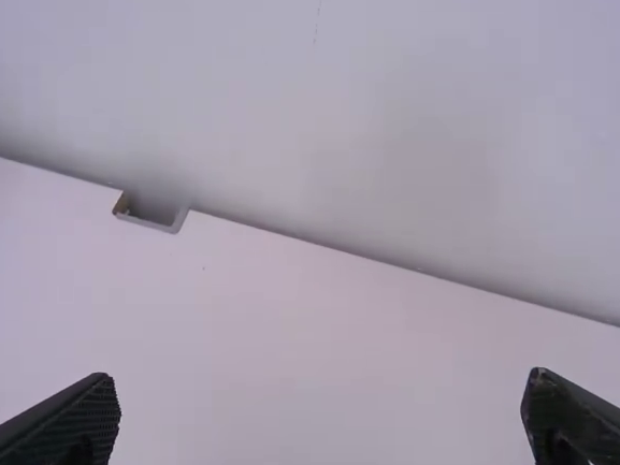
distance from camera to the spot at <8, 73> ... 0.355 m.
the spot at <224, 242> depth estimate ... 0.404 m.
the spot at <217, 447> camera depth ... 0.301 m.
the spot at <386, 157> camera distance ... 0.342 m.
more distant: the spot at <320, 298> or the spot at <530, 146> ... The spot at <320, 298>.
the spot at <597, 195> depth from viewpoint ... 0.329 m.
